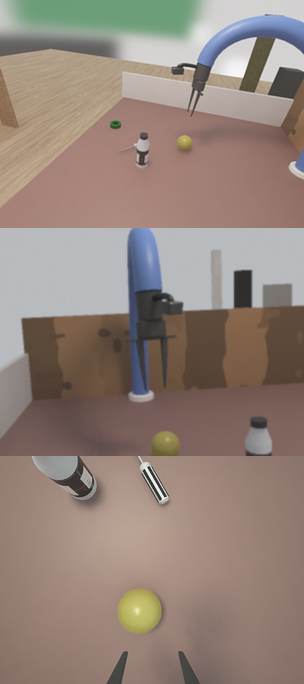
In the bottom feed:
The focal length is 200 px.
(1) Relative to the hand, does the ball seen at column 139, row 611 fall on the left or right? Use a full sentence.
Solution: To line up with the ball seen at column 139, row 611, the gripper must shift left.
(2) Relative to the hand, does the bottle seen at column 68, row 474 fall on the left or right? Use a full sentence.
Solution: To line up with the bottle seen at column 68, row 474, the gripper must shift left.
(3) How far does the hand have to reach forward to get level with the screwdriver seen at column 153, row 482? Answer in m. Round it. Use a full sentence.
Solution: Counting only the direction the gripper points, the screwdriver seen at column 153, row 482 is ahead of the jaw tips by 0.17 m.
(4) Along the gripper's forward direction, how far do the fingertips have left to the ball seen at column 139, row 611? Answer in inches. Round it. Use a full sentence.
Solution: To be level with the ball seen at column 139, row 611, the gripper must still advance 4 in.
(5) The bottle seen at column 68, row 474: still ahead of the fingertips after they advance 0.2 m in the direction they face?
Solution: no
